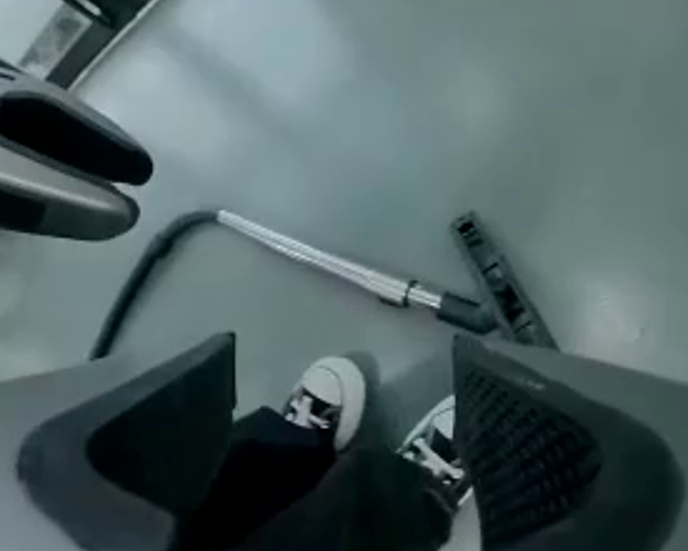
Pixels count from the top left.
**Question:** How far away from the viewer does the nozzle at 496,279 sit in inches? Number only.
**Answer:** 18.0

**Question:** Say which is nearer to the lens: the wand at 331,264 or point 236,234.
**Answer:** wand at 331,264

**Question:** Is point 116,63 farther from the camera than point 318,284, or is it the other way around?
**Answer:** point 116,63

**Question:** point 178,289 further from lens than point 333,244
Return a boolean.
**Answer:** true

